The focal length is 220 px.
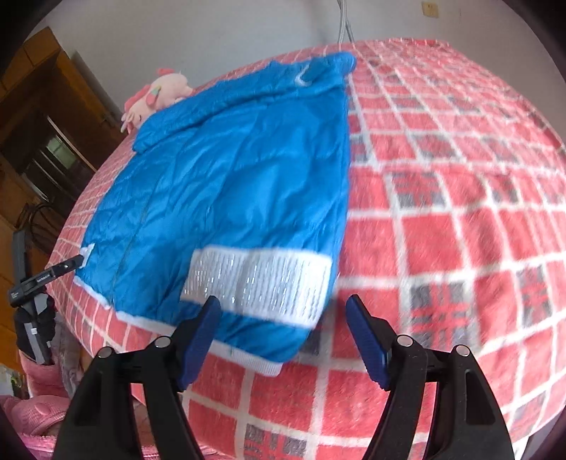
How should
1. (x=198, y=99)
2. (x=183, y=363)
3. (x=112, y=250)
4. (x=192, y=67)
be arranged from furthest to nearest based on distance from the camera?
1. (x=192, y=67)
2. (x=198, y=99)
3. (x=112, y=250)
4. (x=183, y=363)

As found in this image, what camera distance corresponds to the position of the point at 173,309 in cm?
14.1

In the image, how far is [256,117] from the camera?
0.760ft

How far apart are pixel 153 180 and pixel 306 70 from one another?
10.65 inches

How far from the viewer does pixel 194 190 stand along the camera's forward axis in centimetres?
18.9

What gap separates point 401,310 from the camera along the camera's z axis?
11.0 cm

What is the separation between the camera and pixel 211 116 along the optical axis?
29.0cm

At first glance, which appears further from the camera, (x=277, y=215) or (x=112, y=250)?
(x=112, y=250)

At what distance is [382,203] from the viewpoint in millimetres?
149

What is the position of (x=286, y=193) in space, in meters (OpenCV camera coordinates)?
(0.002, -0.032, 0.143)

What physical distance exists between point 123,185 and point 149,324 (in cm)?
28.0

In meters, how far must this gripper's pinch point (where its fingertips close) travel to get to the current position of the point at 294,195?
0.07

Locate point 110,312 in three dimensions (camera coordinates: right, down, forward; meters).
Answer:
(-0.201, 0.084, 0.185)

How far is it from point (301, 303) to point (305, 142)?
0.438 ft

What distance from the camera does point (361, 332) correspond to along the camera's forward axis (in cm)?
8.8

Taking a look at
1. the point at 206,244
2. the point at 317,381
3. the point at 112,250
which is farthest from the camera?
the point at 112,250

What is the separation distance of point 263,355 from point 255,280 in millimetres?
43

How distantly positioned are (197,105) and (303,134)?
0.28m

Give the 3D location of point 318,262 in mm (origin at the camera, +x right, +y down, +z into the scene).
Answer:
(19, 11, 115)

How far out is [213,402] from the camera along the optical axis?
0.11m

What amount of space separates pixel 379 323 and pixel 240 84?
40.1cm

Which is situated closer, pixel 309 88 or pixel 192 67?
pixel 309 88

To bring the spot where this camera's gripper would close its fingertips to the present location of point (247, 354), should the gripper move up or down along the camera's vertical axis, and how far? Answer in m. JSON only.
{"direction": "down", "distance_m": 0.030}

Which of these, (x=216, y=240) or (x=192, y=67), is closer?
(x=216, y=240)

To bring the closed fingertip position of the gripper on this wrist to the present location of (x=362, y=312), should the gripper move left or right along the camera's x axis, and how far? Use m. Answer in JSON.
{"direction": "right", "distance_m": 0.036}

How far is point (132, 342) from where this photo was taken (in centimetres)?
15.4

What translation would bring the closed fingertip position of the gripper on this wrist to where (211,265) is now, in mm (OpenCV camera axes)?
(-48, -21, 7)
